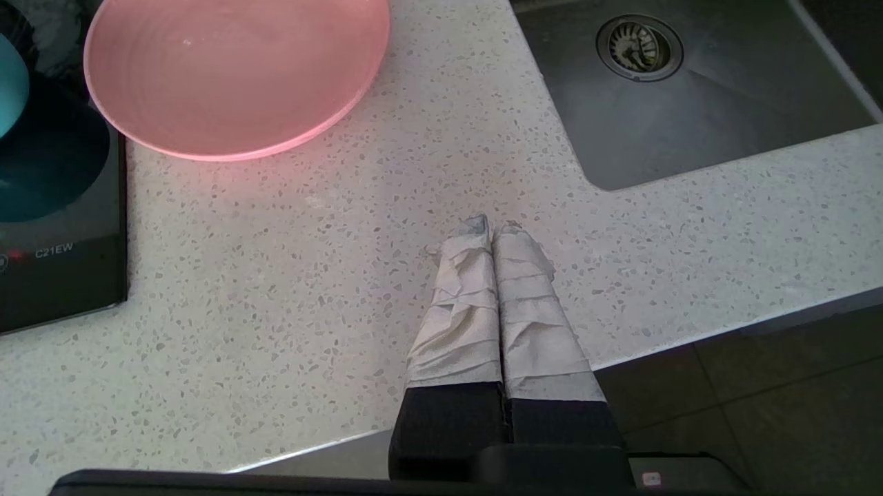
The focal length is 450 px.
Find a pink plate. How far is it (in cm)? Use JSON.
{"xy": [234, 71], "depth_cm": 31.2}
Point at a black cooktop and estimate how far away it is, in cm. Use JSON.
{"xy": [61, 276], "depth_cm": 26.9}
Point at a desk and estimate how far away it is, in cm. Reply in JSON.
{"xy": [310, 290], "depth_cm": 26.8}
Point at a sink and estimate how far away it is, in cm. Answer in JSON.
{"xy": [690, 96], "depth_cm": 30.7}
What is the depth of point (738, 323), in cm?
25.5
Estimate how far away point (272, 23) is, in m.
0.323
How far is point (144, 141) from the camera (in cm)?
26.1
